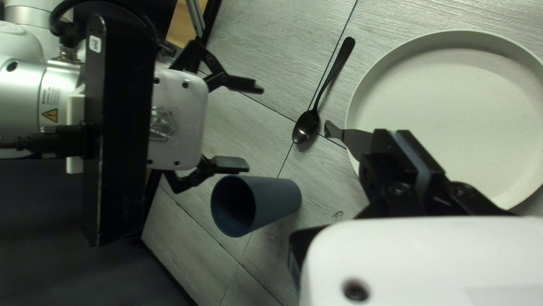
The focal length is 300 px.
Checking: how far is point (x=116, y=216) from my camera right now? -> 22.9cm
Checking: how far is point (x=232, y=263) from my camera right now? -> 64.0cm
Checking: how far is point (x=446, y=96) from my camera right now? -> 41.8cm
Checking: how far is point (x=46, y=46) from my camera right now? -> 33.0cm
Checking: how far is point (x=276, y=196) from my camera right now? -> 48.0cm
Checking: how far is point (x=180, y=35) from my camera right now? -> 74.8cm
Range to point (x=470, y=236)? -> 7.6cm
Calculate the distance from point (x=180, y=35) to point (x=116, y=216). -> 62.6cm
